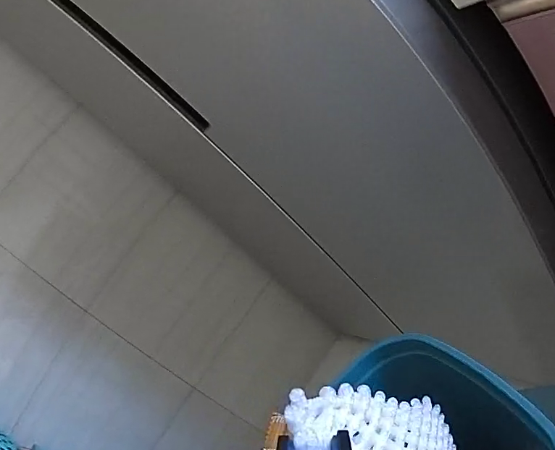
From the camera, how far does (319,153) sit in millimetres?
686

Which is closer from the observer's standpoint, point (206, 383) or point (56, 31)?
point (56, 31)

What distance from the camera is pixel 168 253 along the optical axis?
1.277 metres

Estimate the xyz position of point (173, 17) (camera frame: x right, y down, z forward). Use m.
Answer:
(-0.154, -0.318, 0.602)

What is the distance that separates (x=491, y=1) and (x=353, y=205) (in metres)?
0.420

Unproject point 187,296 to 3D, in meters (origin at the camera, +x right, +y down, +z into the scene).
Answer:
(-0.269, 0.205, 1.296)

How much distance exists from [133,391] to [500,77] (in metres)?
1.205

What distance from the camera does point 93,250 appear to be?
1.184 metres

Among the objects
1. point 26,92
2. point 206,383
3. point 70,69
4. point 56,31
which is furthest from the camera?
point 206,383

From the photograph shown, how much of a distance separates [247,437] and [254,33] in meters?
1.256

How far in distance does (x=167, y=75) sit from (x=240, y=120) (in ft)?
0.541

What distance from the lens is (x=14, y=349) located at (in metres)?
1.056

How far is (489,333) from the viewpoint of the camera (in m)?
0.769

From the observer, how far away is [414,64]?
1.416ft

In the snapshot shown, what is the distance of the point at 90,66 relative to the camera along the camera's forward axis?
898 mm

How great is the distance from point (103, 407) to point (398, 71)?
1.169 m

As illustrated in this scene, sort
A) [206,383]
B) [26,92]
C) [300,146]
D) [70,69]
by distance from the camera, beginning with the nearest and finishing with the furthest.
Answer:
1. [300,146]
2. [70,69]
3. [26,92]
4. [206,383]

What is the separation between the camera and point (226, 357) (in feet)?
4.395

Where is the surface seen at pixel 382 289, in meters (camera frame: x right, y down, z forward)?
(0.231, 0.138, 0.950)

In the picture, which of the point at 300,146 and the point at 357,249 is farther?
the point at 357,249

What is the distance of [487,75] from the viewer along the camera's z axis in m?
0.468

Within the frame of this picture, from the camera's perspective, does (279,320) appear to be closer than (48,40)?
No

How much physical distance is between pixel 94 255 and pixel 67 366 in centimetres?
32.3
